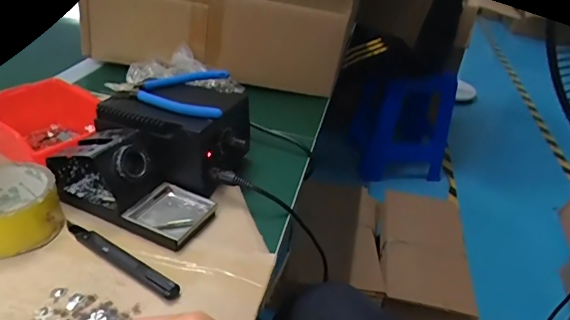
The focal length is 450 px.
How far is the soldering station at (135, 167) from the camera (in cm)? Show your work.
Opposite edges: (45, 160), (241, 159)
Real size across the view ≈ 21.8 cm
Apparent size = √((241 - 45)² + (160 - 159)²) = 196 px
Distance = focal length × real size / apparent size = 450 × 21.8 / 196 = 50.1 cm
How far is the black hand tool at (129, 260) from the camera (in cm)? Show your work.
Opposite edges: (66, 224), (179, 296)
Real size across the view ≈ 12.1 cm
Apparent size = √((179 - 66)² + (296 - 224)²) = 134 px
Distance = focal length × real size / apparent size = 450 × 12.1 / 134 = 40.6 cm
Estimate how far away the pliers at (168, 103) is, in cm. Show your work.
Opposite edges: (124, 91), (229, 73)
Real size across the view ≈ 12.2 cm
Apparent size = √((229 - 124)² + (91 - 73)²) = 107 px
Distance = focal length × real size / apparent size = 450 × 12.2 / 107 = 51.3 cm
